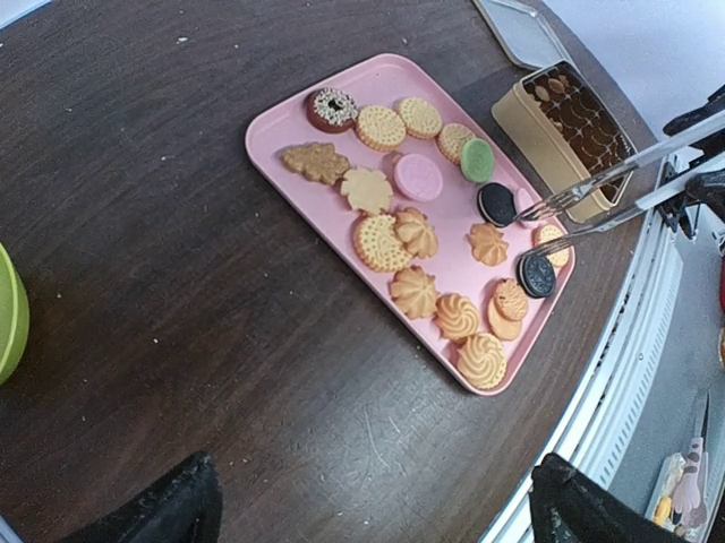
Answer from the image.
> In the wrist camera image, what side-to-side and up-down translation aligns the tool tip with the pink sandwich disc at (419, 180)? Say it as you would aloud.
right four centimetres, then up four centimetres
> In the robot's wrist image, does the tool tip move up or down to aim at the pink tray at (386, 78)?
up
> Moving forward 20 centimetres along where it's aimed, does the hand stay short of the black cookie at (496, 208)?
yes
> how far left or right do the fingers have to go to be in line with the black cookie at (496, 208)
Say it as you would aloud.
right twelve centimetres
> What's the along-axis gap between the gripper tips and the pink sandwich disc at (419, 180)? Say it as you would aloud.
twenty-six centimetres
